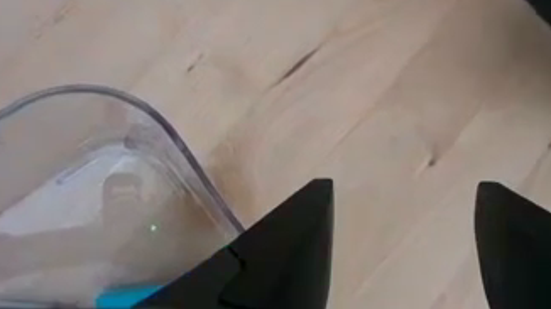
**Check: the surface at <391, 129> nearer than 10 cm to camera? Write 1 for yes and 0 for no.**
0

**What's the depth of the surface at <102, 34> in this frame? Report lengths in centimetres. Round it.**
26 cm

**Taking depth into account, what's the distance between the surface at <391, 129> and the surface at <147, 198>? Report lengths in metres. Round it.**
0.13 m

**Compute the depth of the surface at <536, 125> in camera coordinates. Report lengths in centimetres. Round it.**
30 cm

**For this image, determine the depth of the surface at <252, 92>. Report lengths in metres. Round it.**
0.27 m

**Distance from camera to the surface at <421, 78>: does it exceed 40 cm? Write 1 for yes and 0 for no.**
0

